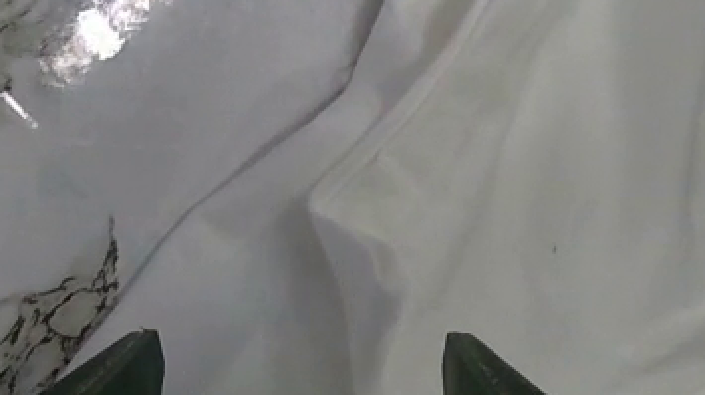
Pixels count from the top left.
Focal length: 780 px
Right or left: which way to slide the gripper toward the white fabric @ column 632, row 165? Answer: right
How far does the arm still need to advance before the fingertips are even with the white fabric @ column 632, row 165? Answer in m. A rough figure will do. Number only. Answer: 0.10
